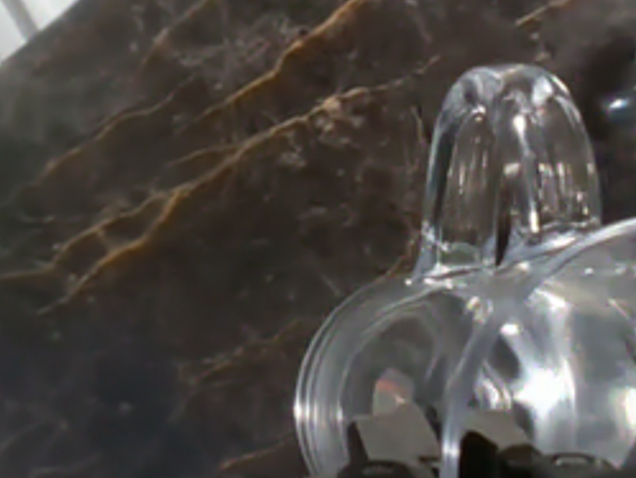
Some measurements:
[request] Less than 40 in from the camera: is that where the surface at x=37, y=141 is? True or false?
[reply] True
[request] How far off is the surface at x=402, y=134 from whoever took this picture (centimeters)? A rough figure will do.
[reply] Approximately 41 cm
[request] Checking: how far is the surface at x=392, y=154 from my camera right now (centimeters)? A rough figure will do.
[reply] Approximately 41 cm
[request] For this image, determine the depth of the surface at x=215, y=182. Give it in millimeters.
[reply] Approximately 451 mm
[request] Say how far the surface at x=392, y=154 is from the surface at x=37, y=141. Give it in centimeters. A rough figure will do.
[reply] Approximately 16 cm
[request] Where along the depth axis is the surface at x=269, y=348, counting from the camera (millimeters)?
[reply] Approximately 464 mm
